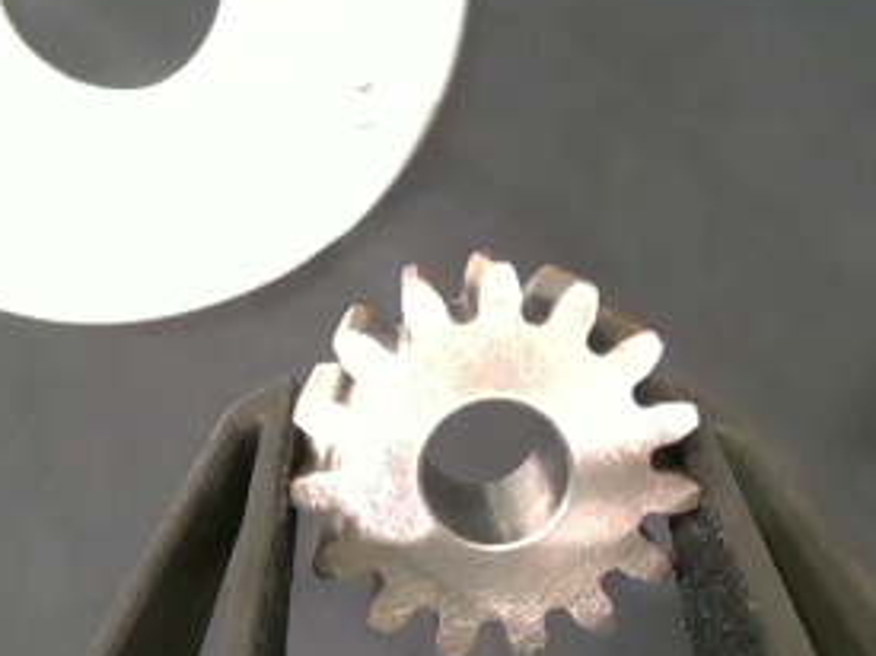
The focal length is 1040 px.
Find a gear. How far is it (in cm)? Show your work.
Location: (501, 549)
Opposite edges: (495, 262), (495, 619)
Size in pixels = 619 − 262 = 357 px
Actual size ≈ 3.7 cm
Depth = focal length × actual size / size in pixels = 1040 × 3.7 / 357 = 10.8 cm
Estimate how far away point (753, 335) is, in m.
0.218
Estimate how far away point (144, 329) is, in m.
0.211
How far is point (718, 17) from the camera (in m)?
0.214
